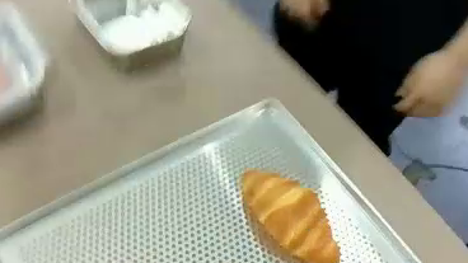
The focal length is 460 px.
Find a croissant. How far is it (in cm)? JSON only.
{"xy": [282, 206], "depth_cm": 48.6}
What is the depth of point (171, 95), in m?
0.605
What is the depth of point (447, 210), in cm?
171.7
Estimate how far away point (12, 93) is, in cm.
48.7
